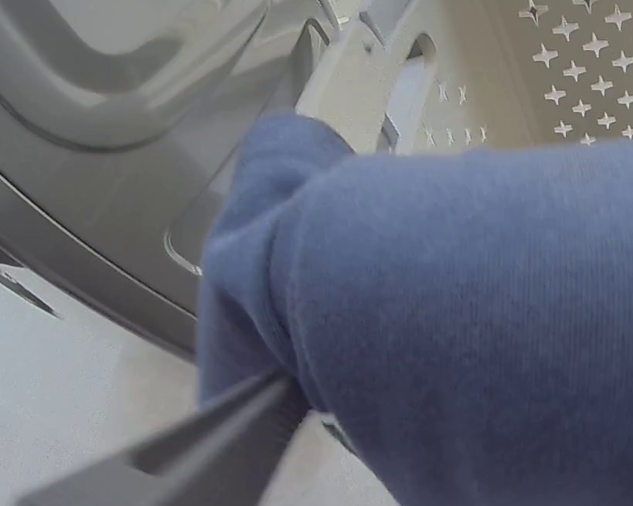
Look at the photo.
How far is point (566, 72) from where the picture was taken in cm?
about 24.1 cm
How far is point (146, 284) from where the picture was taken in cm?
about 27.5 cm
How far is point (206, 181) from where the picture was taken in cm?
about 31.1 cm
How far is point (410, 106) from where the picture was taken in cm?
about 19.8 cm
